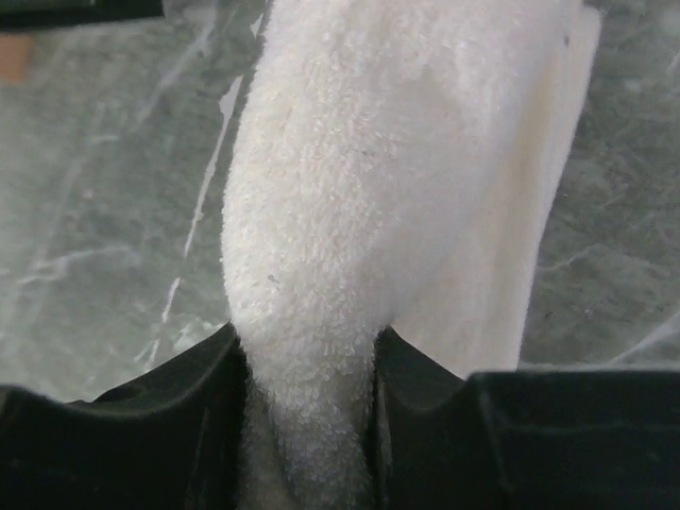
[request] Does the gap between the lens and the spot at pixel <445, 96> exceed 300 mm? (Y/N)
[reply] N
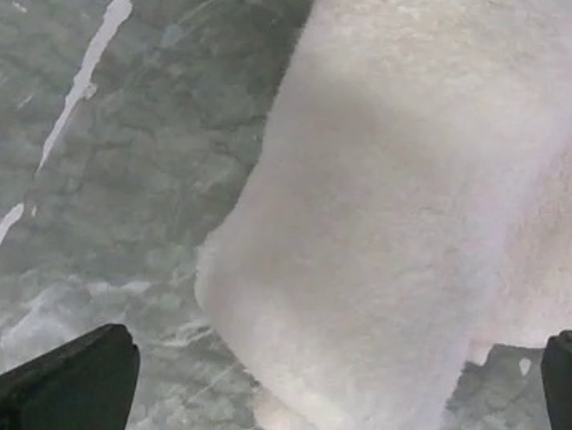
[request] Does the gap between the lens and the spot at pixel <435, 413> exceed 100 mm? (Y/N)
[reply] Y
